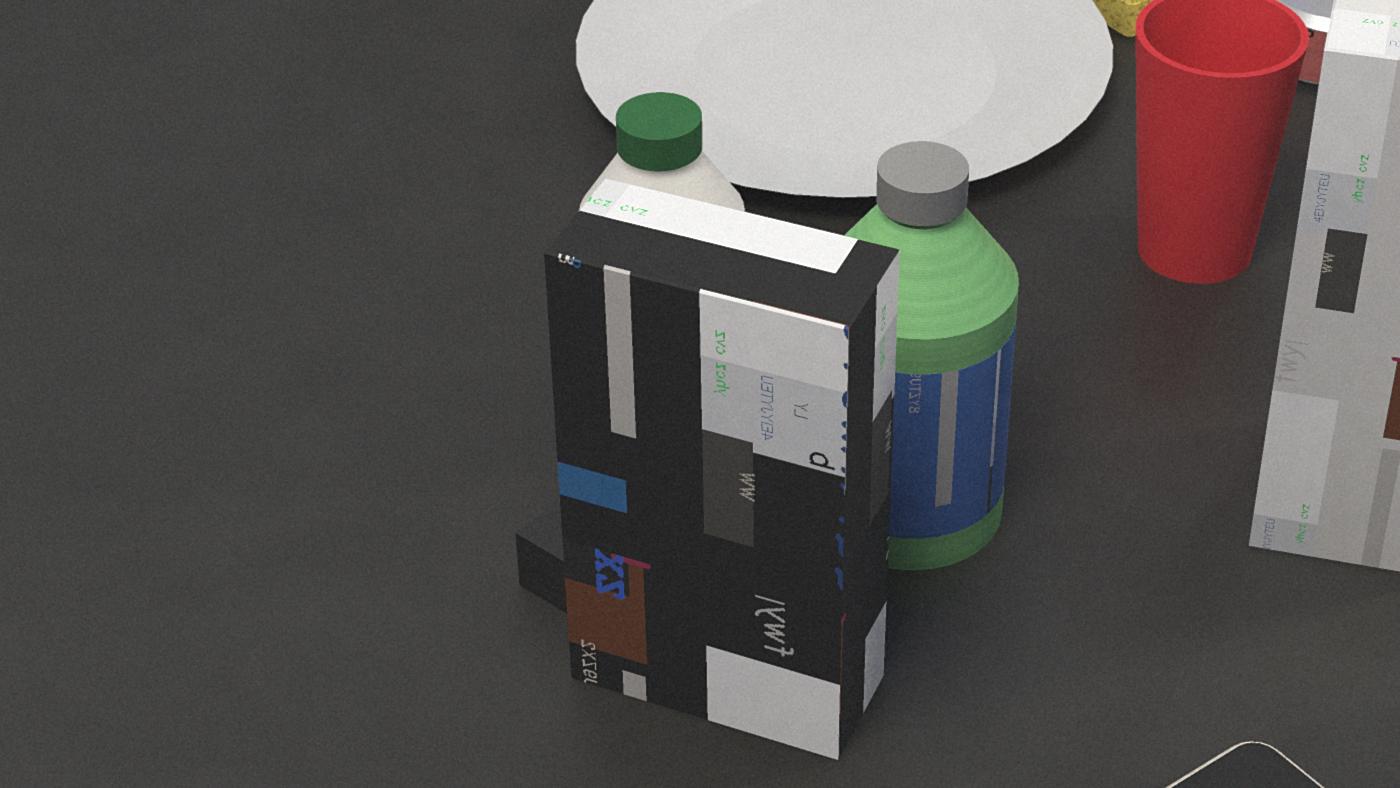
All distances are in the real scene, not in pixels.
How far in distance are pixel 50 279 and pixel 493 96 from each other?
0.215 meters

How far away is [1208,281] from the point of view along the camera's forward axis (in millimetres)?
1079

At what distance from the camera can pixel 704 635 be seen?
0.874 m

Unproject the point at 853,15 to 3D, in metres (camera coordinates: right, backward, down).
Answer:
(0.070, -1.234, -0.172)

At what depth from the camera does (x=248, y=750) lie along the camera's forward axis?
89.2 centimetres

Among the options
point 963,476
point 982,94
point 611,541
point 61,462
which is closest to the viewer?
point 611,541

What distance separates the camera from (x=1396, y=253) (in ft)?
2.847

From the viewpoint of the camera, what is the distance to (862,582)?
0.856 m

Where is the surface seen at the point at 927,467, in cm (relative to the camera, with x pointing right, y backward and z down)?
(7.7, -92.4, 2.5)

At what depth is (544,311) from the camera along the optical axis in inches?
42.23

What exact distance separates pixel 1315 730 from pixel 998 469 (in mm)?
141

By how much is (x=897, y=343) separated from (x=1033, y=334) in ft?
0.583

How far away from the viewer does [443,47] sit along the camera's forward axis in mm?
1225

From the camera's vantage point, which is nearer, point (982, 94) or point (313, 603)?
point (313, 603)

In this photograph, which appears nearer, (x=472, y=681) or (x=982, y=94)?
(x=472, y=681)

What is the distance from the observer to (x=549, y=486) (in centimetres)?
99.1

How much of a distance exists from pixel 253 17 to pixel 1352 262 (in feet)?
1.883
